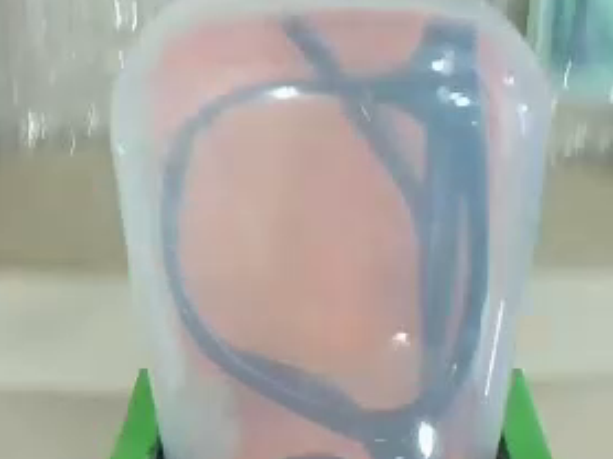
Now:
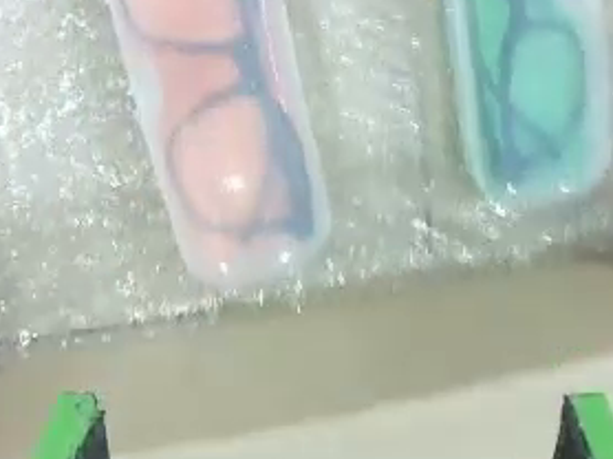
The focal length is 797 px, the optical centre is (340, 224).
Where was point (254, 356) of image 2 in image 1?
hidden
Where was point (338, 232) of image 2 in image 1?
hidden
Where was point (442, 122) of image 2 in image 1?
out of view
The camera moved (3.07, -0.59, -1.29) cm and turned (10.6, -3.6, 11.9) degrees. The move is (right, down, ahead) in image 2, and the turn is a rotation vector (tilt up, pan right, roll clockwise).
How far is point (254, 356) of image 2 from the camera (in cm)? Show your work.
Match in image 1: hidden, so can't triangulate
Depth ~ 30.0 cm
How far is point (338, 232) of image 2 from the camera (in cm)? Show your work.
Match in image 1: hidden, so can't triangulate
Depth ~ 32.9 cm
